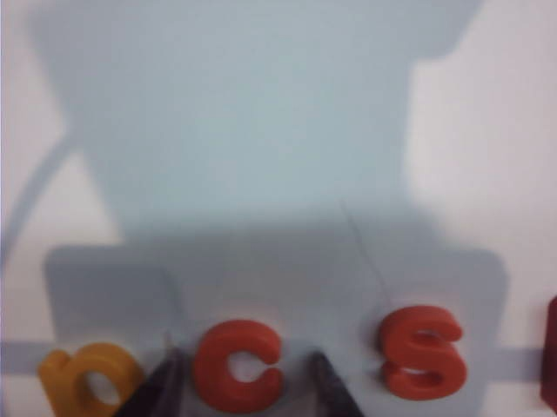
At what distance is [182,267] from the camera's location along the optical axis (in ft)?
0.312

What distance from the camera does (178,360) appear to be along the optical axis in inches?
4.03

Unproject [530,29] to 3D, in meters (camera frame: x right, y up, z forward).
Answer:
(0.049, 0.035, 0.079)

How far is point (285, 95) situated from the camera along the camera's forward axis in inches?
3.29

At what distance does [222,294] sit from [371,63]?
62 mm

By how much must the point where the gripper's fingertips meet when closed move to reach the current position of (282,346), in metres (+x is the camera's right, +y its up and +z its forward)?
(0.009, 0.002, 0.005)

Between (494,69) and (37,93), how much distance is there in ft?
0.313

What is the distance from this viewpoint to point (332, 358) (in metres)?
0.102

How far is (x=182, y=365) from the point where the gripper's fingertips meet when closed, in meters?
0.019

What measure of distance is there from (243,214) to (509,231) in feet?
0.201

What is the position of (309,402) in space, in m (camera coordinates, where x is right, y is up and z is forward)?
(0.007, -0.052, 0.105)

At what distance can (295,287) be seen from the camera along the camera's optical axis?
0.315 feet

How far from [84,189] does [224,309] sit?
0.141 ft

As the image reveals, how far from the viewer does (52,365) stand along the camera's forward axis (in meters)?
0.099

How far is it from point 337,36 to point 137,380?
0.095 metres

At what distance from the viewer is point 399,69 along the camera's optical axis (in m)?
0.082

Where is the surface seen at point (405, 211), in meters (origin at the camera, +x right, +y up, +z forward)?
(0.028, -0.001, 0.090)

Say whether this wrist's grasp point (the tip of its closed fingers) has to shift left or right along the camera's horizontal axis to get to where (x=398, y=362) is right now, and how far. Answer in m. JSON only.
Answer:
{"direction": "right", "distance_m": 0.037}

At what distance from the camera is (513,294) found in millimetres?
96

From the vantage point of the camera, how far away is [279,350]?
0.323 feet

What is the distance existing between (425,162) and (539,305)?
47mm
